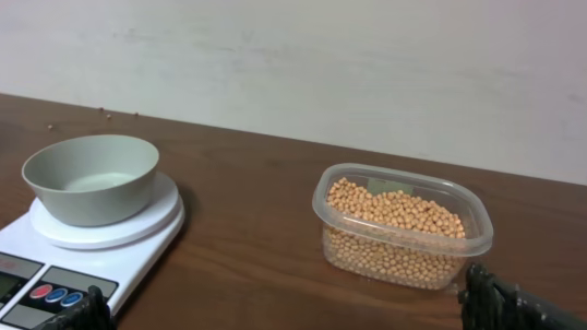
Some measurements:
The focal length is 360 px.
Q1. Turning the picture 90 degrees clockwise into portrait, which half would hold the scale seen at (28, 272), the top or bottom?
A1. top

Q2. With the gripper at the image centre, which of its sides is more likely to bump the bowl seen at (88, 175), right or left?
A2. left

